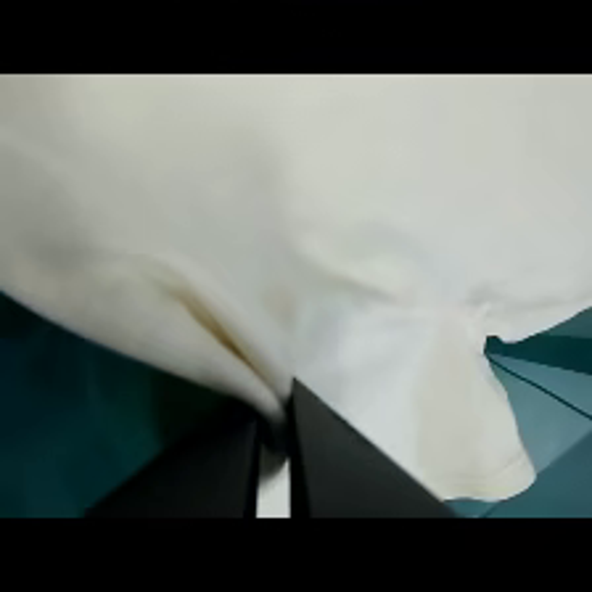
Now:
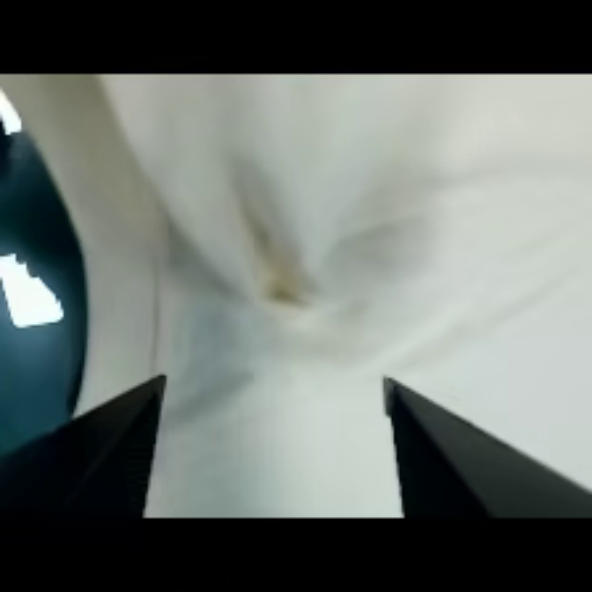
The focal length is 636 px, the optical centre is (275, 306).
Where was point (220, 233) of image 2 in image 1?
out of view
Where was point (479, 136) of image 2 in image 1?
out of view
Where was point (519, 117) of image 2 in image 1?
out of view
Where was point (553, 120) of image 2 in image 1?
out of view
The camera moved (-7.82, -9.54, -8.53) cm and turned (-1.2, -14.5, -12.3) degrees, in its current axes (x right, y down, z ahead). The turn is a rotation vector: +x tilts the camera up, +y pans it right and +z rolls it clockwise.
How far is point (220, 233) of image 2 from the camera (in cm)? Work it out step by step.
Same point in image 1: out of view, so can't triangulate
Depth ≈ 24.4 cm
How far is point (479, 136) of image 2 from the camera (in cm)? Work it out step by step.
Same point in image 1: out of view, so can't triangulate
Depth ≈ 26.3 cm
